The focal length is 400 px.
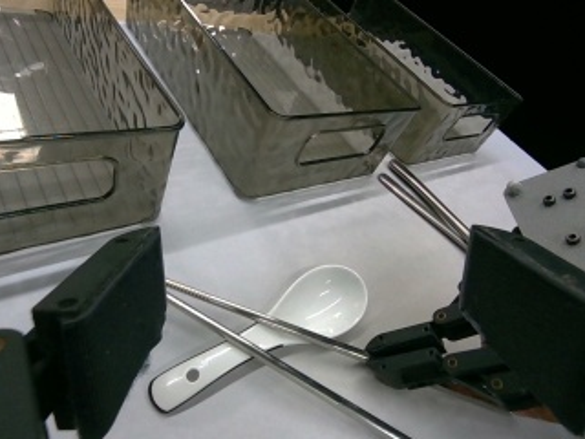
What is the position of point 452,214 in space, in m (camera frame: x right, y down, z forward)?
(0.144, -0.004, 0.359)

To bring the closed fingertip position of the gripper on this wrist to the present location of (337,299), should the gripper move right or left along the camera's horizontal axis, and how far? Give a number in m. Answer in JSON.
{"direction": "right", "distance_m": 0.021}

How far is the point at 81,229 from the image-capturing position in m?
0.215

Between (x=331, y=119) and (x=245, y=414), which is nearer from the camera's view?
(x=245, y=414)

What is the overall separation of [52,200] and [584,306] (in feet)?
0.815

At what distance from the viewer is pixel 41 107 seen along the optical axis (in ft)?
0.896

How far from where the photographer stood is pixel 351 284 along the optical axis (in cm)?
24.7

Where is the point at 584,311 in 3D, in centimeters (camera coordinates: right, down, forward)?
(4.7, 1.5, 6.5)

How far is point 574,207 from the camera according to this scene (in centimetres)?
15.7

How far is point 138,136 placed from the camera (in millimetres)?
186

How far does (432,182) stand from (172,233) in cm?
27.4

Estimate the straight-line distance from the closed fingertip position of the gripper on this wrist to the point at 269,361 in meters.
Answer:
0.114

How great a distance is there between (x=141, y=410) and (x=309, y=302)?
10.9 centimetres

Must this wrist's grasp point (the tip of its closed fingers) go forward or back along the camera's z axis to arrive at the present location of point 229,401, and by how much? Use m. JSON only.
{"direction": "forward", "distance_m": 0.081}

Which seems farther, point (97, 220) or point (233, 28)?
point (233, 28)

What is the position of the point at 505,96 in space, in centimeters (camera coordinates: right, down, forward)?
(23.9, -13.9, 44.9)

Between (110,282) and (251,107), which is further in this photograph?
(251,107)

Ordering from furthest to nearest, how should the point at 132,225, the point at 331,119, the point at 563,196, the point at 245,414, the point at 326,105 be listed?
1. the point at 326,105
2. the point at 331,119
3. the point at 132,225
4. the point at 245,414
5. the point at 563,196

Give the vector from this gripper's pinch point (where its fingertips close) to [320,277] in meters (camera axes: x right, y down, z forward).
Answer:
(0.011, 0.028, 0.135)

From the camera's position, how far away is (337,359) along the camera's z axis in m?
0.233

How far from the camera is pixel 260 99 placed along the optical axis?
0.242m

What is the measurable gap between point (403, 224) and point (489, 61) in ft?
2.107

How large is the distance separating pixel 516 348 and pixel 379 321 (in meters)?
0.188

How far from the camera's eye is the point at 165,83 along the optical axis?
345 mm

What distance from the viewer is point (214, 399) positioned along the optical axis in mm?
193

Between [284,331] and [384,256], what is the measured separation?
0.119 m

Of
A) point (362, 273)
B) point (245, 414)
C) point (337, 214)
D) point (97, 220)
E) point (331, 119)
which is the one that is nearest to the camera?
point (245, 414)
